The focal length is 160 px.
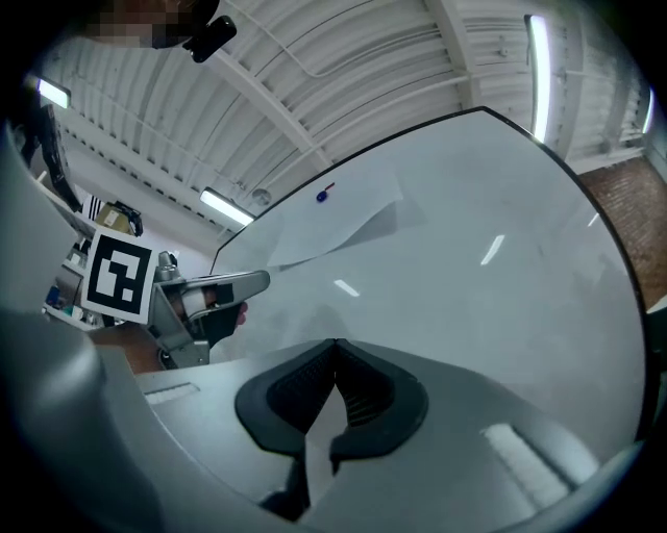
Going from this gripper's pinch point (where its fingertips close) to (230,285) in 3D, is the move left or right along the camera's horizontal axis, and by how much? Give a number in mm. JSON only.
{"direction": "left", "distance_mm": 102}

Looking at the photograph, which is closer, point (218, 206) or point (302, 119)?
point (302, 119)

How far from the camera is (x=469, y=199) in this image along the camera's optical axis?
0.562ft

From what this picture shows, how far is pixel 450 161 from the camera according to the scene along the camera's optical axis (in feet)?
0.679

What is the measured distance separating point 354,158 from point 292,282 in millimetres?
337

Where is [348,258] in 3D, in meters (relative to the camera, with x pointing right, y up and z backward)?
(0.024, 0.006, -0.247)

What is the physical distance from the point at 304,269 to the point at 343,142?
1.572m

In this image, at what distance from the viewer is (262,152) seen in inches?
52.93

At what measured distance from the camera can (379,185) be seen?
274 millimetres

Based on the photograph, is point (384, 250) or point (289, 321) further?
point (289, 321)

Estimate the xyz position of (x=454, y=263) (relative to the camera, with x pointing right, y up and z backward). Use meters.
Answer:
(0.143, -0.002, -0.159)

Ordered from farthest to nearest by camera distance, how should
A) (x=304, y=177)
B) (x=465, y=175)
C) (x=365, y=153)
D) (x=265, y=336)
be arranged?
(x=304, y=177) → (x=365, y=153) → (x=265, y=336) → (x=465, y=175)

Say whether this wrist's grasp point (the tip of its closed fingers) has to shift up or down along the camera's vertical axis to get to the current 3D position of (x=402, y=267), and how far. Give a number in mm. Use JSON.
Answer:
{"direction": "up", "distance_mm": 47}

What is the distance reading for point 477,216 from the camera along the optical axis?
0.159 metres

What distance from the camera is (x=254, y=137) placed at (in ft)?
3.925

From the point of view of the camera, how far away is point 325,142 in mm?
1110

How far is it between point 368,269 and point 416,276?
0.066 metres

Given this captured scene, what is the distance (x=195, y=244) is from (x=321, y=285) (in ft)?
9.003

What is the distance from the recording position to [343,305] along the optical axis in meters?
0.218

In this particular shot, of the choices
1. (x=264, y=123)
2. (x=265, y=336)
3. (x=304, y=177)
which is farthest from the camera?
(x=304, y=177)

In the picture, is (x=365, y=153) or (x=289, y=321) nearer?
(x=289, y=321)

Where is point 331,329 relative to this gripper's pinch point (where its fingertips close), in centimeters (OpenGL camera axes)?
(0.5, -4.2, -10.6)

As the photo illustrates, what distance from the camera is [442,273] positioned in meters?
0.163

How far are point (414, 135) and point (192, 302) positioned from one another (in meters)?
0.483

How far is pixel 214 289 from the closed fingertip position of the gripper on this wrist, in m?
0.120

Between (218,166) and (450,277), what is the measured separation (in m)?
2.194

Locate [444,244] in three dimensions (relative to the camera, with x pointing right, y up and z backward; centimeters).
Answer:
(14.0, 2.3, -17.4)
